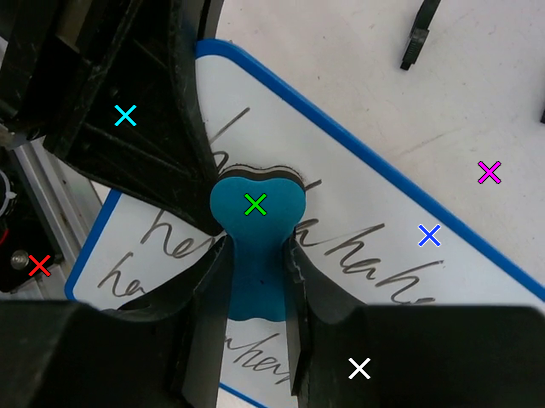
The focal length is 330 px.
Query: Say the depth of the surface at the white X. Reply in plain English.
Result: Maybe 4.6cm.
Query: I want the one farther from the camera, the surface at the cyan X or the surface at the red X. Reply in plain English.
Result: The surface at the red X, it's more distant.
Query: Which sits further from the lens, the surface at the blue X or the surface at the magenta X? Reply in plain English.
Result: The surface at the magenta X is deeper.
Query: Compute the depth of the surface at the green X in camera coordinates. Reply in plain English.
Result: I'd say 13.4cm.
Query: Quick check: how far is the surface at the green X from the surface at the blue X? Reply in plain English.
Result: Roughly 9.2cm.
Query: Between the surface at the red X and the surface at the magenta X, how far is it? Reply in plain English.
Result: Best guess: 46.1cm.
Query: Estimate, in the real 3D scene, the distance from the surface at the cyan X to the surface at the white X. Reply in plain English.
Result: Looks like 13.6cm.
